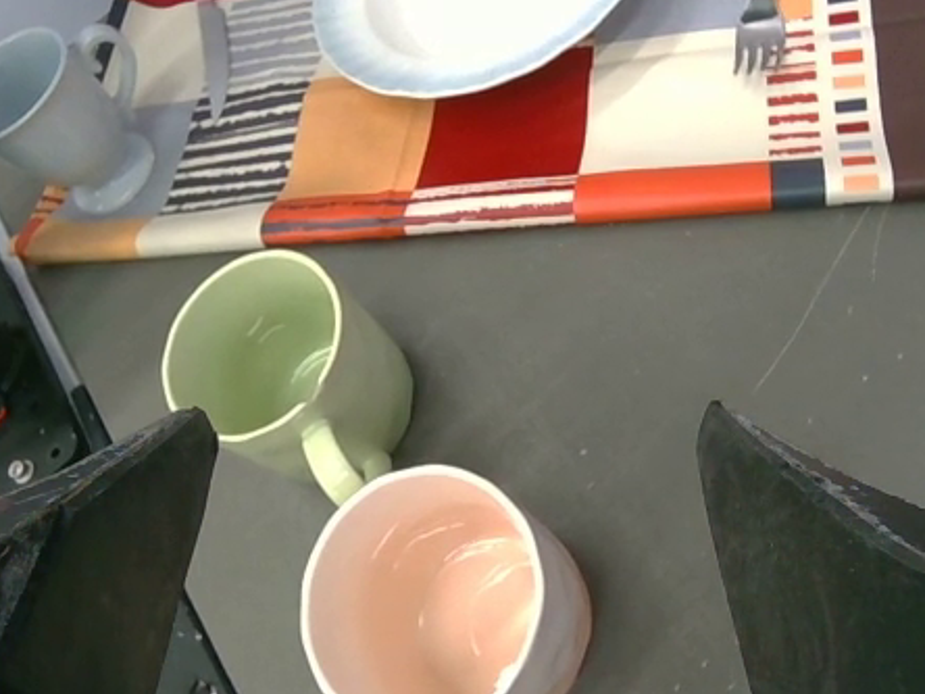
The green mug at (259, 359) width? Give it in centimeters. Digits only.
7.7
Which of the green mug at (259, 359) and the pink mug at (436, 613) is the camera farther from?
green mug
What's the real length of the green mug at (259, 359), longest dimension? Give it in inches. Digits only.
4.6
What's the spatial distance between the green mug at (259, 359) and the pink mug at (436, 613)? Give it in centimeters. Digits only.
14.8
